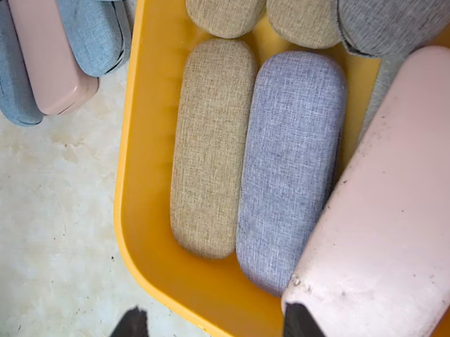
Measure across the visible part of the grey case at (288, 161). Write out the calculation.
True span ≈ 15.7 cm
Edges: (267, 291), (307, 52)
Span in pixels = √((307 − 267)² + (291 − 52)²) = 242 px
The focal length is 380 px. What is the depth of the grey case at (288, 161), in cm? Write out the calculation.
Depth = focal length × true span ÷ span in pixels = 380 × 15.7 ÷ 242 = 24.7 cm
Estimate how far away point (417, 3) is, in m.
0.190
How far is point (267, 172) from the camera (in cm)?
25.8
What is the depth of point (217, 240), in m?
0.290
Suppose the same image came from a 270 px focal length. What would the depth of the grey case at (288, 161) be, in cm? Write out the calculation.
Depth = focal length × true span ÷ span in pixels = 270 × 15.7 ÷ 242 = 17.5 cm
